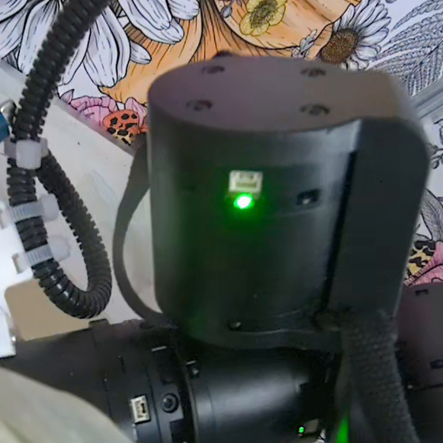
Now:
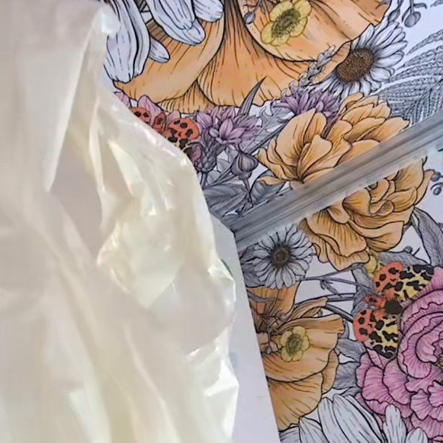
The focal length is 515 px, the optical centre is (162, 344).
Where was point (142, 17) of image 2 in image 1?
[120, 22]
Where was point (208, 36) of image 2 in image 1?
[187, 33]
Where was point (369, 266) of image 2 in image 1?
hidden
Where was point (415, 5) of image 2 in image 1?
out of view
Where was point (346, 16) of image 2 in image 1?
out of view
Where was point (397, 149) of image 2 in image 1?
hidden
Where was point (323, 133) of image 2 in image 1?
hidden
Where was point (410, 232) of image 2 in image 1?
hidden
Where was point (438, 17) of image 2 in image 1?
out of view
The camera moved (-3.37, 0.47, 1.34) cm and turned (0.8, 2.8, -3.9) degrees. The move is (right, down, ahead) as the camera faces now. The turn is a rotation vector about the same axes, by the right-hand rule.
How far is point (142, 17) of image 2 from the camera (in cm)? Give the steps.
Same point in image 1: (120, 22)
Lens distortion: small, but non-square pixels can throw off triangulation
Estimated depth ≈ 61.6 cm
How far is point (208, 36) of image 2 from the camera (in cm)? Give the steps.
Same point in image 1: (187, 33)
Lens distortion: small, but non-square pixels can throw off triangulation
Estimated depth ≈ 65.5 cm
